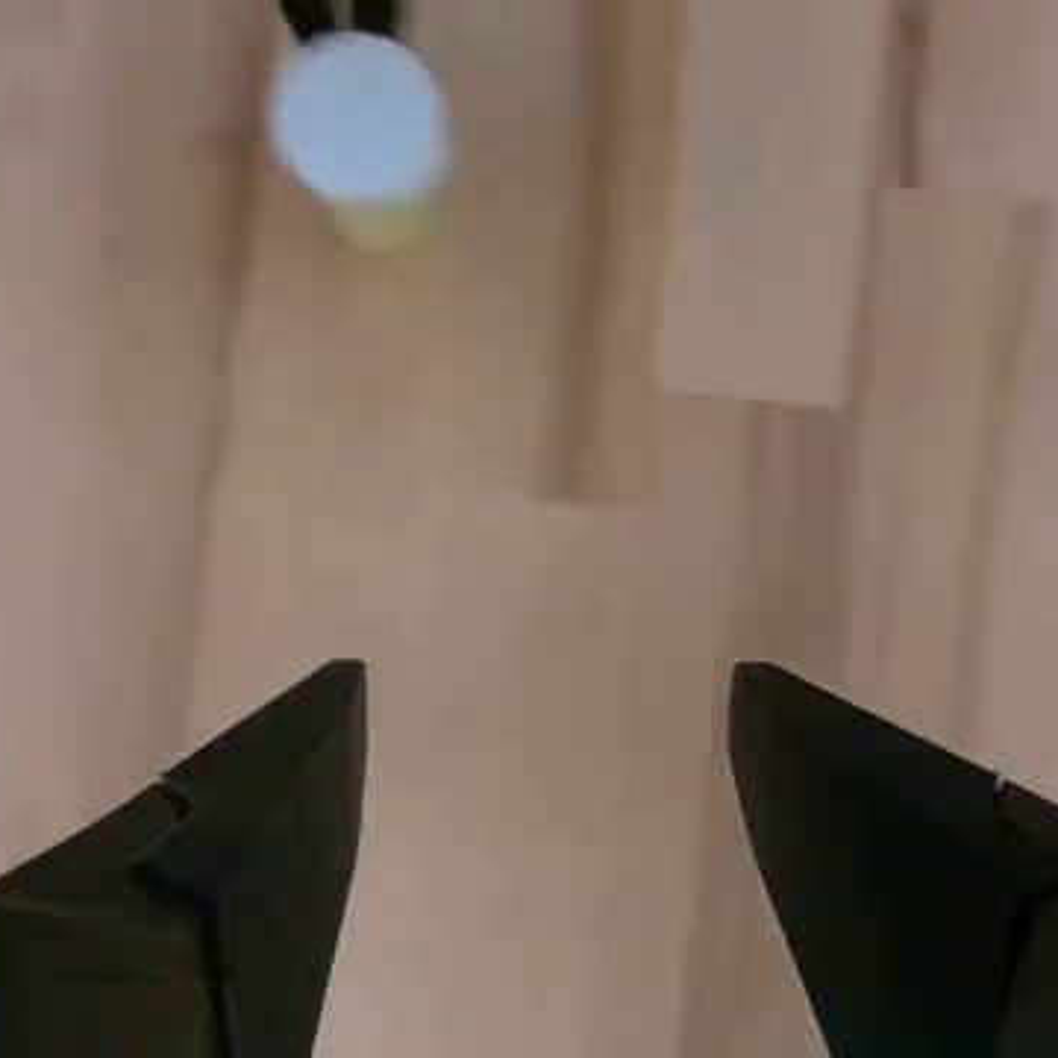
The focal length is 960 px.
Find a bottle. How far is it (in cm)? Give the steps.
Position in the image: (354, 130)
Edge pixels: (304, 184), (433, 78)
Apparent size = √((433 − 304)² + (184 − 78)²) = 167 px
True size ≈ 2.7 cm
Depth = focal length × true size ÷ apparent size = 960 × 2.7 ÷ 167 = 15.5 cm
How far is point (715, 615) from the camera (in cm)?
20.1
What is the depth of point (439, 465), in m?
0.206
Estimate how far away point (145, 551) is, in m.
0.208
